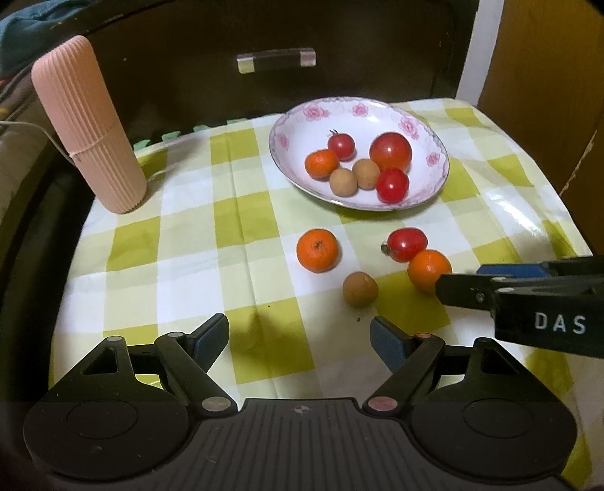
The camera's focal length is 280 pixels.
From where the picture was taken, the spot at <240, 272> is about 22.6 centimetres away.
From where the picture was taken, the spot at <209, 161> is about 29.9 centimetres away.
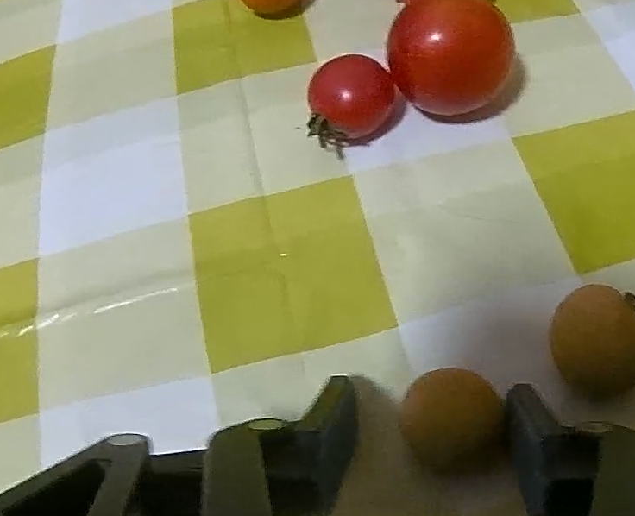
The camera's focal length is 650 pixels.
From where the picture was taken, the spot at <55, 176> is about 23.0 centimetres away.
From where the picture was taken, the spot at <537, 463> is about 10.4 centimetres away.
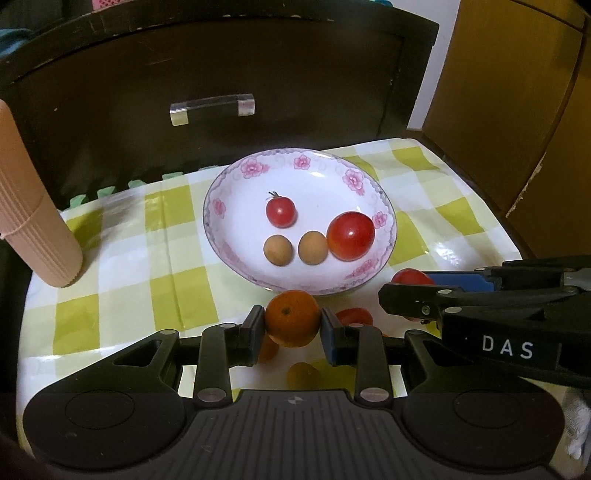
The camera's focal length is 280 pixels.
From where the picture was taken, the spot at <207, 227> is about 23.1 centimetres away.
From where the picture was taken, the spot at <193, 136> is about 28.8 centimetres away.
